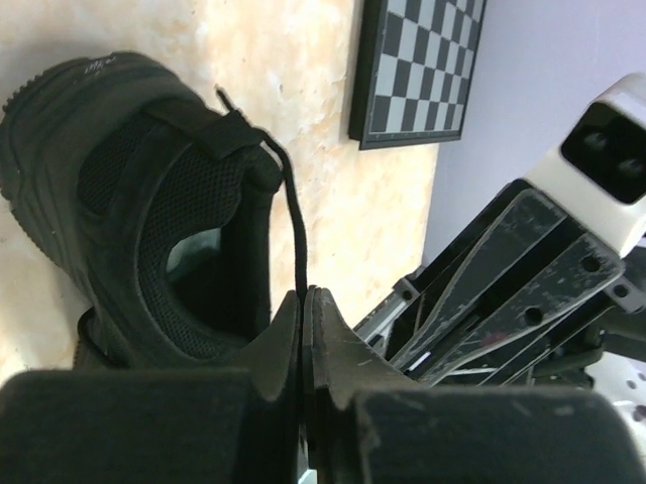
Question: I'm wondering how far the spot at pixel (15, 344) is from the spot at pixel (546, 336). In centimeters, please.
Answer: Looks like 26.1 centimeters.

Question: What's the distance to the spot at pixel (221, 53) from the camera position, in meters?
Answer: Its depth is about 0.270 meters.

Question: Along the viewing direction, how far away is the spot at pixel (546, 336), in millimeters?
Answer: 212 millimeters or so.

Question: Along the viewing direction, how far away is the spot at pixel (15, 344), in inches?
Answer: Looks like 8.3 inches.

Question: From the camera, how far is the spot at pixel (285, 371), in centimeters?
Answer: 7.7 centimeters from the camera.

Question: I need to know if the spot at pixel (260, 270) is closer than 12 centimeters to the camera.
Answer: no

